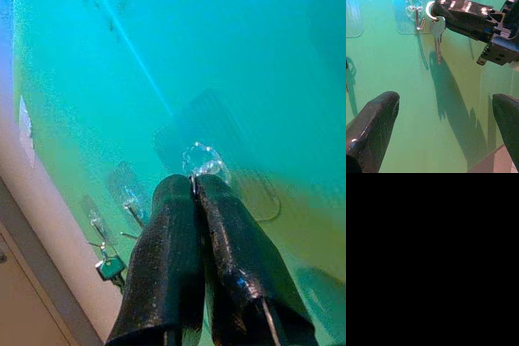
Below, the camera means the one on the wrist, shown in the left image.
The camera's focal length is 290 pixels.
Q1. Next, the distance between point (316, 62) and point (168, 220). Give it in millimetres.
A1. Approx. 55 mm

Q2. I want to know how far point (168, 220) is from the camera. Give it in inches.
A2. Approx. 2.7 in

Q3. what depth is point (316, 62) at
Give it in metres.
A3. Approx. 0.075 m

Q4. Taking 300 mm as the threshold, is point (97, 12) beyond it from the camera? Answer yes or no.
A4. No

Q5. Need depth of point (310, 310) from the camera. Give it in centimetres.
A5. Approx. 12.0 cm

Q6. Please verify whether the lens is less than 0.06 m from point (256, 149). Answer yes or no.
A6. No

